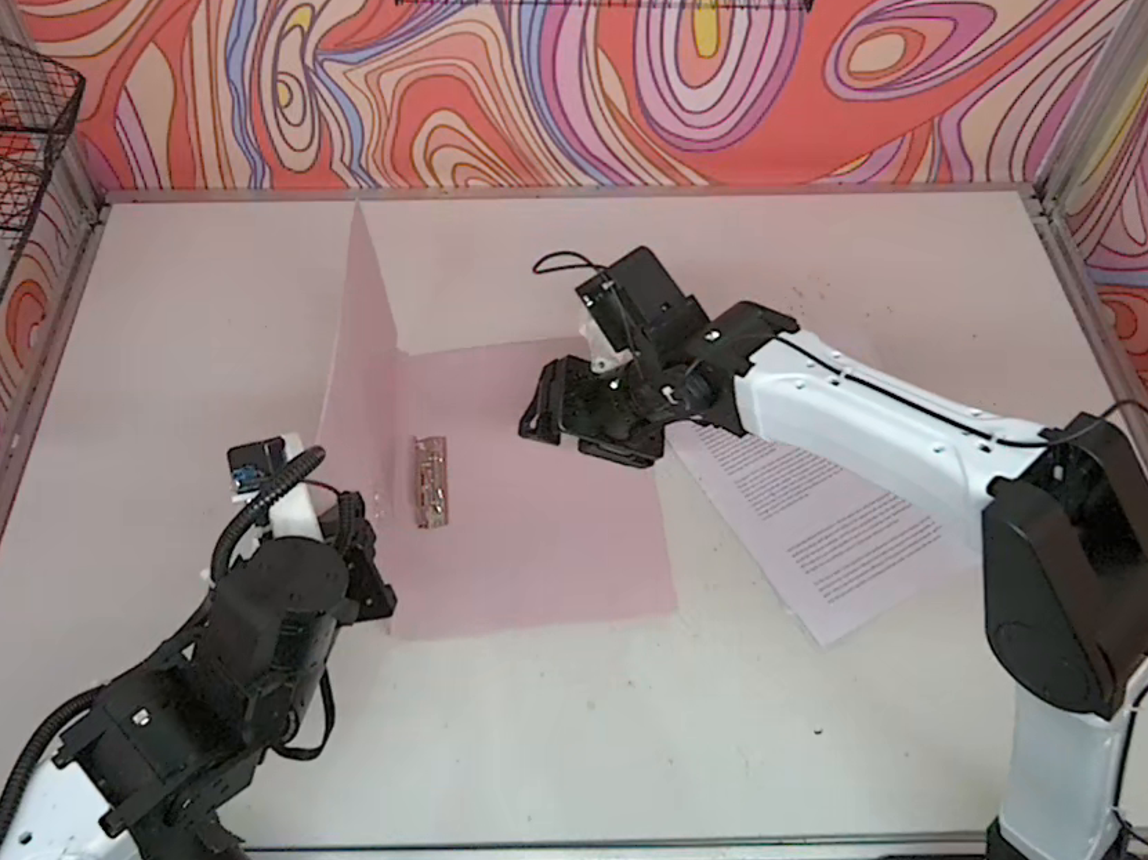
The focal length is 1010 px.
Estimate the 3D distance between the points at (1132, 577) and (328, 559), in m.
0.431
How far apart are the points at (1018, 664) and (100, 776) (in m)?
0.482
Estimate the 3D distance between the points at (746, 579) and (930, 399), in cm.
40.3
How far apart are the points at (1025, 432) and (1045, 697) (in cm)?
13.8
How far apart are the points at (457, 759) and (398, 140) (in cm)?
69.9
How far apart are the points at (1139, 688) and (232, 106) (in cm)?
102.2
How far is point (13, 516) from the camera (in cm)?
95.8
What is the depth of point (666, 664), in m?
0.877
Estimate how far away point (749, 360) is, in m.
0.638
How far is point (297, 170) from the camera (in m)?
1.244
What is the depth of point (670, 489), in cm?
98.3
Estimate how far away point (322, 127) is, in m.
1.206
